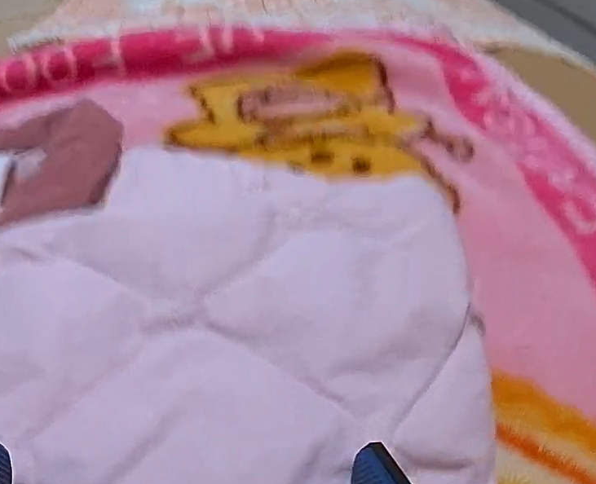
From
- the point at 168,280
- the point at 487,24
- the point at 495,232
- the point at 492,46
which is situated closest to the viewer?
the point at 168,280

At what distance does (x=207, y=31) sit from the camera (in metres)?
0.425

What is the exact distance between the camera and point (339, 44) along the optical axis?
0.425m

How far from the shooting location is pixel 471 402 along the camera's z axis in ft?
0.489

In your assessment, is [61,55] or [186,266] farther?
[61,55]

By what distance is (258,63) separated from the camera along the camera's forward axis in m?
0.423

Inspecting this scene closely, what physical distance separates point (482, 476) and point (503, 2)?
1.876 metres

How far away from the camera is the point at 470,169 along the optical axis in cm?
32.8

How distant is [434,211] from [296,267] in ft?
0.238

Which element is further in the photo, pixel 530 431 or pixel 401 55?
pixel 401 55

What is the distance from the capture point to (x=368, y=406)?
0.459 ft

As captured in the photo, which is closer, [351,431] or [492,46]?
[351,431]

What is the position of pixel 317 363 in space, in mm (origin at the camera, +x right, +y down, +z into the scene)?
(6, 36, 147)

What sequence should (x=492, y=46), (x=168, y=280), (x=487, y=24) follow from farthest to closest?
(x=487, y=24) → (x=492, y=46) → (x=168, y=280)

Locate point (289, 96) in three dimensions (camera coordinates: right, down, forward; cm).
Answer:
(-0.3, -11.8, 39.5)

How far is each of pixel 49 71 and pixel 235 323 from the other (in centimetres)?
37.5

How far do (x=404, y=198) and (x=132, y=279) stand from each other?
0.119m

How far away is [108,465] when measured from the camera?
11.8 centimetres

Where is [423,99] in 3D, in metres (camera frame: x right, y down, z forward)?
(0.108, -0.120, 0.399)

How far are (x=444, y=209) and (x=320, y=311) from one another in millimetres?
87

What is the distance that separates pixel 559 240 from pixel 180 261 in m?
0.234

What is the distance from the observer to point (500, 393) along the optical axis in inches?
7.92

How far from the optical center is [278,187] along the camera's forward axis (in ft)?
0.836
